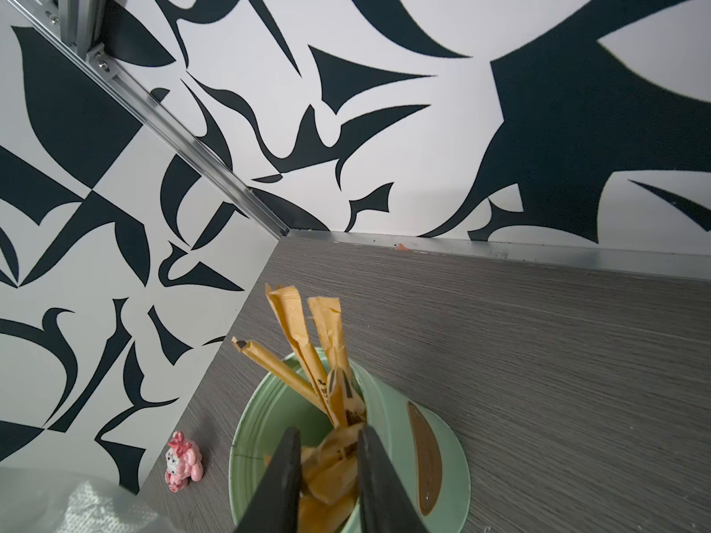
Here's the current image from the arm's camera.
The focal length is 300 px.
Question: Check whether the paper-wrapped sticks at 289,314 sits less than 0.1 metres away from the jaw tips.
(1) No (2) Yes
Answer: 2

Question: Hey, is the mint-green holder at 259,415 within 0.2 metres of your fingertips right now?
(1) No (2) Yes
Answer: 2

